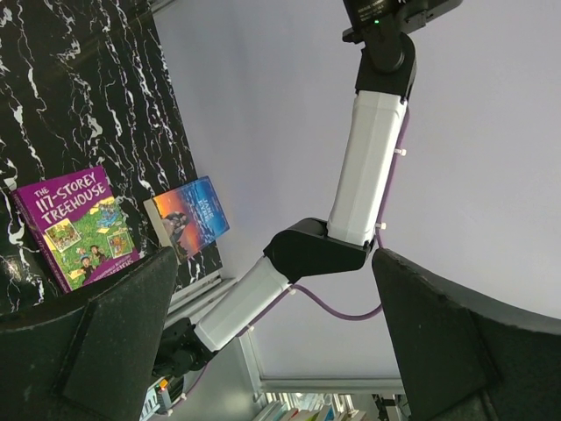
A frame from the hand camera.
The range from the camera to the spot at [307, 126] is 762mm.
The camera is separated from the spot at [547, 388] by 58mm.
The straight-line distance between the spot at [252, 85] and the spot at [339, 115] is 219mm.
Measured from the camera, the spot at [307, 246] sits behind the spot at [436, 304] by 338mm.
